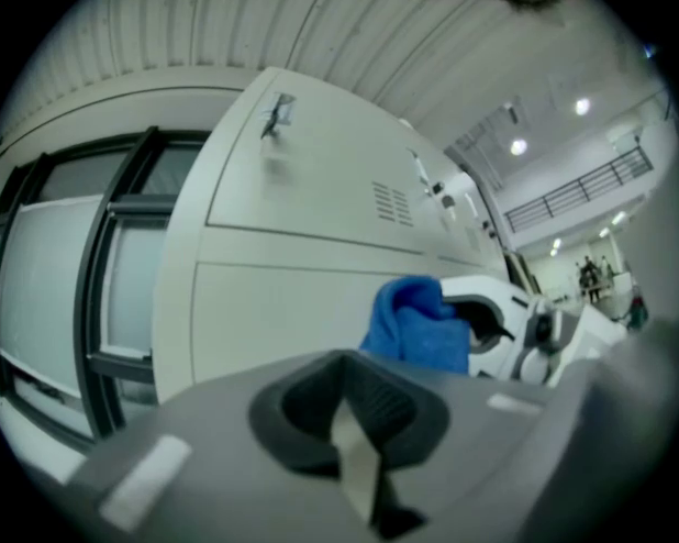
In the real scene, point x=469, y=245 and point x=344, y=288 are separated by 35.5 centimetres, point to point.
The camera is separated from point x=207, y=335 by 9.2 centimetres.
The photo places point x=221, y=208 at a depth of 11.5 centimetres.
Looking through the camera, point x=344, y=288 is about 14.8 centimetres away.
The estimated distance from point x=207, y=335 to point x=346, y=263 is 12.8 centimetres.
Taking depth into account, point x=244, y=199 and point x=304, y=189 are 6.0 centimetres apart.
From the viewpoint of this photo, point x=304, y=189 is 15.7 centimetres away.
Of point x=469, y=245 and point x=244, y=199, the one in front from the camera's view is point x=244, y=199.
